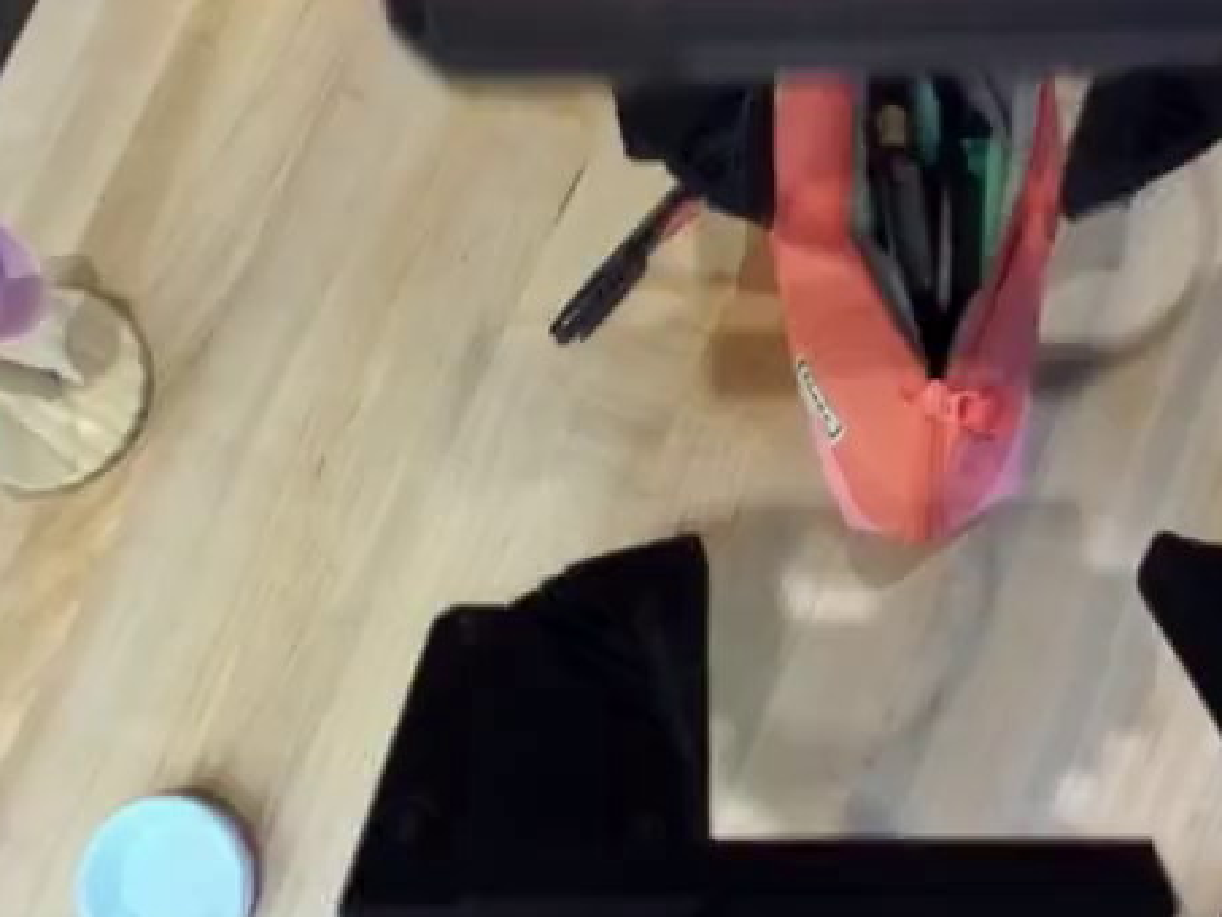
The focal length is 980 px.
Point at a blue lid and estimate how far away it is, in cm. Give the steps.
Position in the image: (165, 869)
Endpoints: (76, 881), (252, 881)
Size in pixels = 252 - 76 = 176 px
True size ~ 8.3 cm
Depth = focal length * true size / size in pixels = 980 * 8.3 / 176 = 46.2 cm
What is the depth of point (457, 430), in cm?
45.8
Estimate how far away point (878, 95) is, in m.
0.418
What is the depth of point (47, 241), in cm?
50.0
